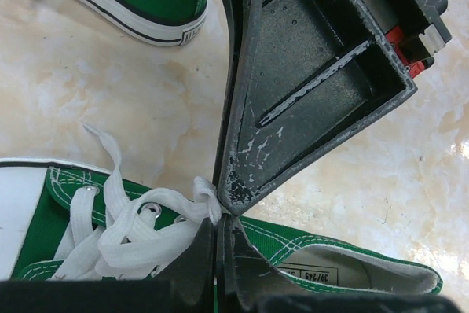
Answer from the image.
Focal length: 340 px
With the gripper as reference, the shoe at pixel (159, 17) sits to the left.
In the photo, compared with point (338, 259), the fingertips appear higher.
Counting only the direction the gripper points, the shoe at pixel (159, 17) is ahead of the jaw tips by 6.0 in.
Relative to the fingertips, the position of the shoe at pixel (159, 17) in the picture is higher.
